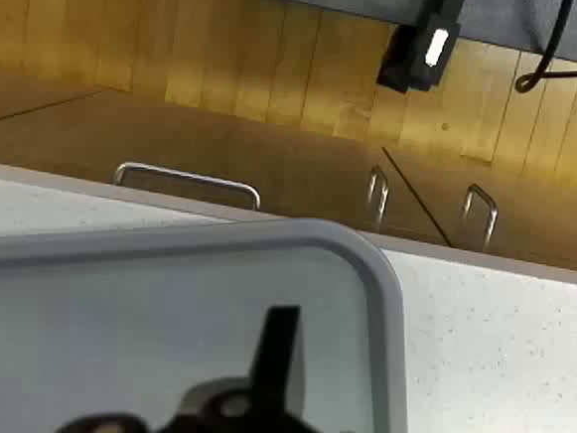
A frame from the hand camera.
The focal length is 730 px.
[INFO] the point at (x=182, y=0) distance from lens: 48 inches
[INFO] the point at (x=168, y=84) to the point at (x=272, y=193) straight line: 28 inches
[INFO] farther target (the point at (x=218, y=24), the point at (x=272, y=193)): the point at (x=218, y=24)
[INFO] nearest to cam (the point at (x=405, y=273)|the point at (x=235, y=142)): the point at (x=405, y=273)
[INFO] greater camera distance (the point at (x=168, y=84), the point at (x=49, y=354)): the point at (x=168, y=84)
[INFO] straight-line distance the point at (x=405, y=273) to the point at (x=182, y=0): 35 inches
